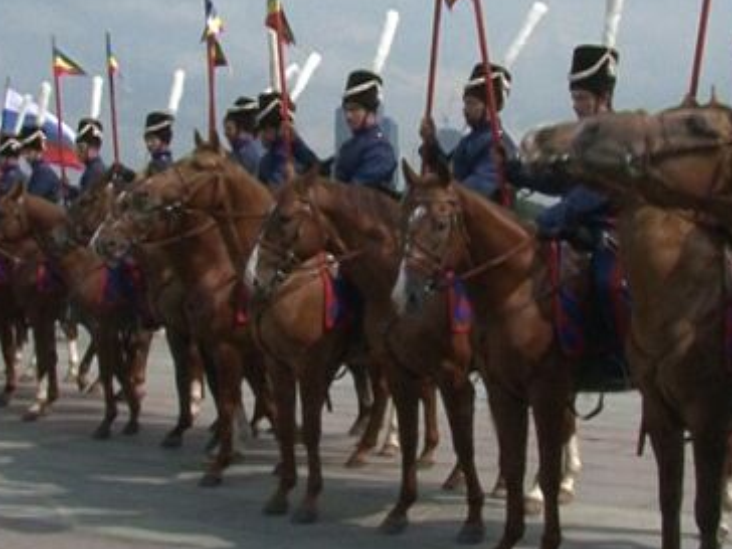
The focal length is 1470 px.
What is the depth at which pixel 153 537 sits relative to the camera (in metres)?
10.1

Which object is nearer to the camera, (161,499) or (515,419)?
(515,419)

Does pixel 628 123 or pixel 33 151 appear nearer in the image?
pixel 628 123

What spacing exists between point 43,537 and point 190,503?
1.68 meters

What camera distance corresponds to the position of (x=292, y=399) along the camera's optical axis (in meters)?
11.0

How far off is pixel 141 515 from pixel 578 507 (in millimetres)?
3261

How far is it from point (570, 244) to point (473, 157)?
4.80 feet

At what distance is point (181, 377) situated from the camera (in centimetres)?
1447

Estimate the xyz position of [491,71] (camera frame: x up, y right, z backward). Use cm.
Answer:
(142, 88, -1022)

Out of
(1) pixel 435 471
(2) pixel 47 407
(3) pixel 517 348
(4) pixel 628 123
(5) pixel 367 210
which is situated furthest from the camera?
(2) pixel 47 407

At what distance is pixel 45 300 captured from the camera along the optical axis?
16.4m

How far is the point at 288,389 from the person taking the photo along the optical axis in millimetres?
10991

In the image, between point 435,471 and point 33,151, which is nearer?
point 435,471

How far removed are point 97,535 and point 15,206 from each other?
22.7 ft

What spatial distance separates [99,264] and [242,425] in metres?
2.47

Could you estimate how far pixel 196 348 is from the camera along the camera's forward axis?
47.1ft

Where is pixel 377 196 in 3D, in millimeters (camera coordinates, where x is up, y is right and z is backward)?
(561, 79, -10473)

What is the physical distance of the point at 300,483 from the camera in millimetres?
12166

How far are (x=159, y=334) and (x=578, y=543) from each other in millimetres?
21932

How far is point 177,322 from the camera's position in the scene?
529 inches

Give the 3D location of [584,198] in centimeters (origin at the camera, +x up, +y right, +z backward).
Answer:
(45, 127, -850)

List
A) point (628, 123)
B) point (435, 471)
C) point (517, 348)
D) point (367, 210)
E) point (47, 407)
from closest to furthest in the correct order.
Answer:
point (628, 123) → point (517, 348) → point (367, 210) → point (435, 471) → point (47, 407)

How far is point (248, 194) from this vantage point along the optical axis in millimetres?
11936
